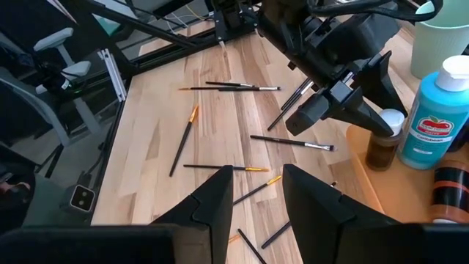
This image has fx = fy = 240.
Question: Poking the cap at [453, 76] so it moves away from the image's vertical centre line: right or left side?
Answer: Left.

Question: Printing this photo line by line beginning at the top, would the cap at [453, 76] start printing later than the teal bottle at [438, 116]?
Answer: No.

